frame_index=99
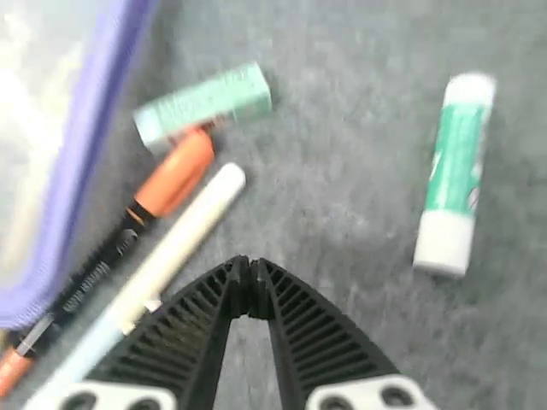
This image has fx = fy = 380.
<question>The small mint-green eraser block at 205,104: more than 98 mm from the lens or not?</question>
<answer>Yes</answer>
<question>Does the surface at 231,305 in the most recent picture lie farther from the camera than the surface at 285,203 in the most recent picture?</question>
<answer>No</answer>
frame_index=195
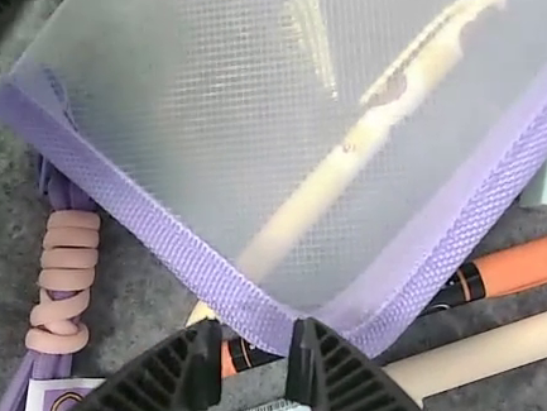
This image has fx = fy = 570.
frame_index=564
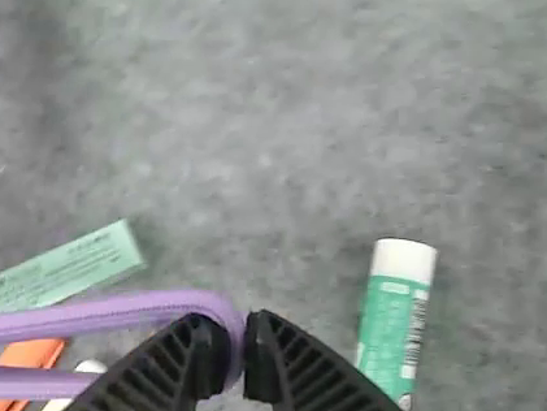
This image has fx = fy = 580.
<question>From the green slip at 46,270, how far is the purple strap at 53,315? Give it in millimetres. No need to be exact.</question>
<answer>59</answer>
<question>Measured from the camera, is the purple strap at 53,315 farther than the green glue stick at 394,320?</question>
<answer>No</answer>
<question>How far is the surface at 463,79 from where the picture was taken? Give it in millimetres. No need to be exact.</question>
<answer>225</answer>
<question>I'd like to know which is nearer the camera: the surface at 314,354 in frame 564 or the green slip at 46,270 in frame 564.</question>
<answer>surface at 314,354 in frame 564</answer>
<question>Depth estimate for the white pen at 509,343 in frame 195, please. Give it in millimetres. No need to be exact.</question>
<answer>161</answer>
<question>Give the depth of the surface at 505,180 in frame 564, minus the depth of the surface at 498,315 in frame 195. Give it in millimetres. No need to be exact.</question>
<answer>46</answer>
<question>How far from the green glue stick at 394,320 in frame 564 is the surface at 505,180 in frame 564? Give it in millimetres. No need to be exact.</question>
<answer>74</answer>
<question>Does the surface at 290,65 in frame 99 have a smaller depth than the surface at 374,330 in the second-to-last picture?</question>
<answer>No</answer>
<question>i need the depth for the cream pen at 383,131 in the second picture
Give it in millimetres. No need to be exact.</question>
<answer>172</answer>
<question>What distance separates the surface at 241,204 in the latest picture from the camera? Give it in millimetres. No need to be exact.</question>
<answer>209</answer>
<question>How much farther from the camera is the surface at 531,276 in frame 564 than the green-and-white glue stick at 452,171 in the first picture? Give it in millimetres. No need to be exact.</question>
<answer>53</answer>
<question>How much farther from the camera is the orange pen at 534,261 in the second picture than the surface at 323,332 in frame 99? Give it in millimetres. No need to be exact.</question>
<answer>67</answer>
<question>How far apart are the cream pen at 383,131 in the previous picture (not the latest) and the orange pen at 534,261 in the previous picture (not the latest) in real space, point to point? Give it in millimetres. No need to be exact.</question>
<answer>57</answer>
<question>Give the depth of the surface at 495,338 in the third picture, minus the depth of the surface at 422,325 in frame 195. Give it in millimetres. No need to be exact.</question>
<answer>31</answer>
